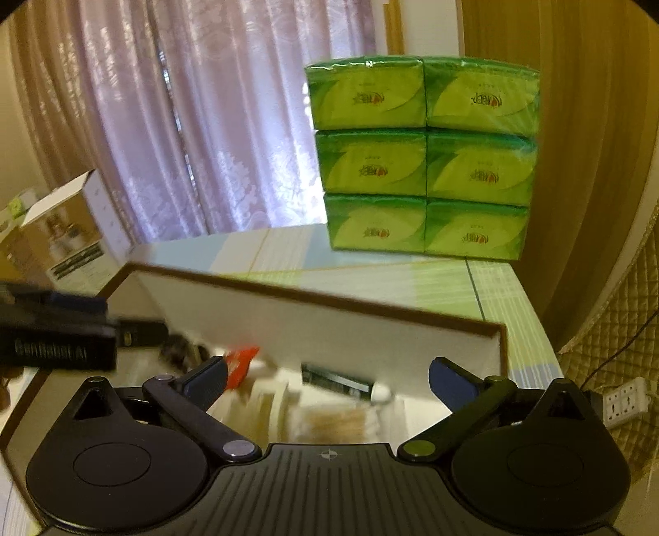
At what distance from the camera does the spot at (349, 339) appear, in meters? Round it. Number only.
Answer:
0.23
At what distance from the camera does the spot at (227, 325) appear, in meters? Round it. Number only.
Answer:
0.28
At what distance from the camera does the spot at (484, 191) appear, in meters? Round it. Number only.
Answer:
0.32
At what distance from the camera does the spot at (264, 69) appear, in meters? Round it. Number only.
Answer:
0.96
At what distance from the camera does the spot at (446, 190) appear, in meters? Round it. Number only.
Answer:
0.33
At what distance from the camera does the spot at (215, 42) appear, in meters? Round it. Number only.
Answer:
0.85
